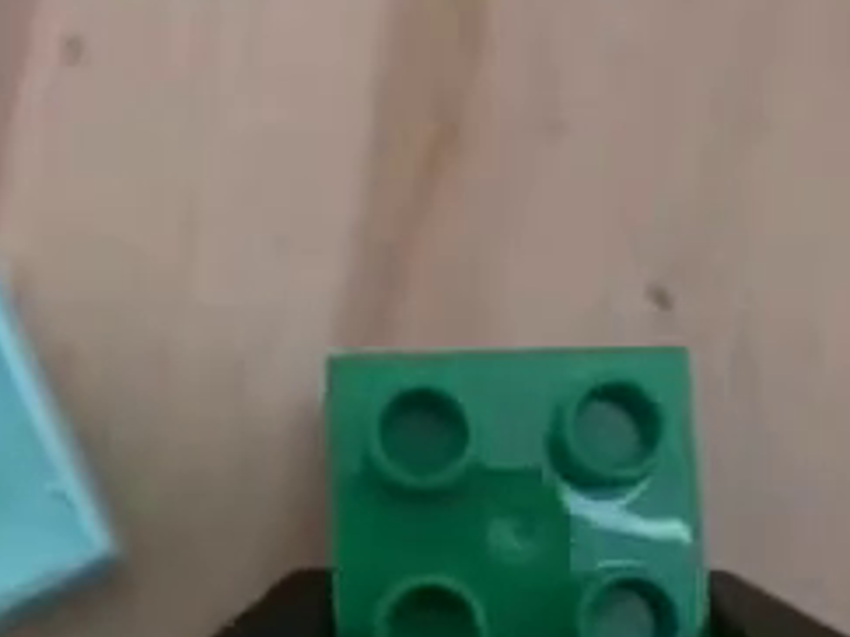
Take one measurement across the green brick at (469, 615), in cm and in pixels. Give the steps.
True size ≈ 3.0 cm
Edge pixels: (338, 621), (705, 607)
Apparent size = sqrt((705 - 338)^2 + (621 - 607)^2) = 367 px
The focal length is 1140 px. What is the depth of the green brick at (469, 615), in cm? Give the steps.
Depth = focal length * true size / apparent size = 1140 * 3.0 / 367 = 9.3 cm
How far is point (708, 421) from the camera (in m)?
0.118
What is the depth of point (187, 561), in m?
0.111
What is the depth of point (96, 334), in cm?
11.5
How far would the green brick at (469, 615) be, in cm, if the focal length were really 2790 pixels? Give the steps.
Depth = focal length * true size / apparent size = 2790 * 3.0 / 367 = 22.8 cm
